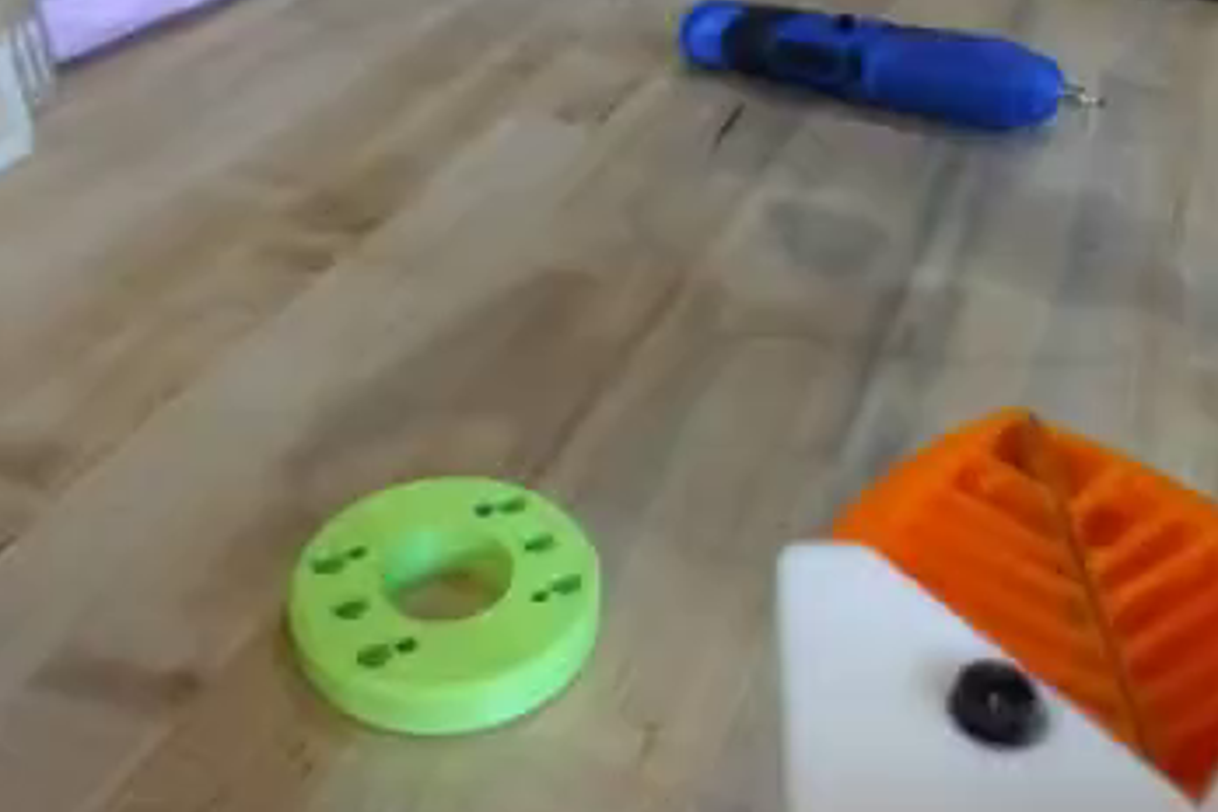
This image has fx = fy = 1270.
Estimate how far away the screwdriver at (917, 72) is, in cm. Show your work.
Physical span ≈ 20.6 cm
Edge pixels: (681, 33), (1061, 96)
Apparent span = √((1061 − 681)² + (96 − 33)²) = 385 px
Distance from the camera = focal length × physical span / apparent span = 1270 × 20.6 / 385 = 68.0 cm
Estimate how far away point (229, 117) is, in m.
0.629
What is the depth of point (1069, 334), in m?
0.525
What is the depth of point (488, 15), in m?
0.754
